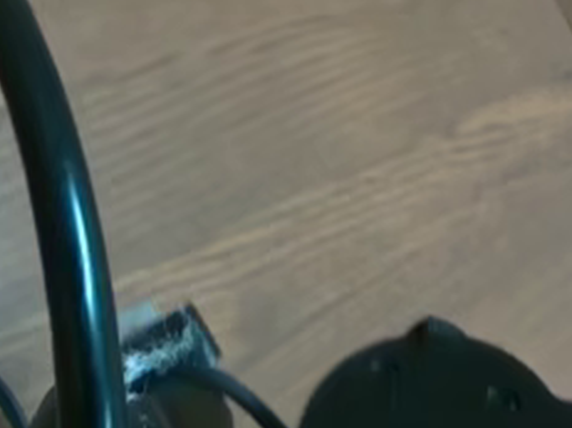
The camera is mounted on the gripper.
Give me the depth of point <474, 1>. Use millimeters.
around 780 mm
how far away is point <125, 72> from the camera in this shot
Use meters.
around 0.495 m
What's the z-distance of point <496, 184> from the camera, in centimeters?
around 72.3 cm
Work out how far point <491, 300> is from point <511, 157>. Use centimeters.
around 14.0 cm
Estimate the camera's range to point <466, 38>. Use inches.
around 29.8 in
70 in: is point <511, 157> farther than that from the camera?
no
